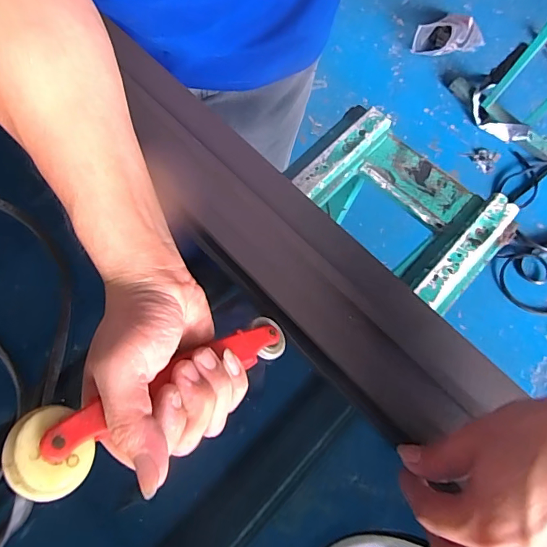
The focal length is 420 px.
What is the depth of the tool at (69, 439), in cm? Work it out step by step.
Opposite edges: (11, 491), (270, 321)
Actual size across the view: about 19.6 cm
Apparent size = sqrt((270 - 11)^2 + (491 - 321)^2) = 310 px
Distance from the camera = focal length * actual size / apparent size = 420 * 19.6 / 310 = 26.6 cm
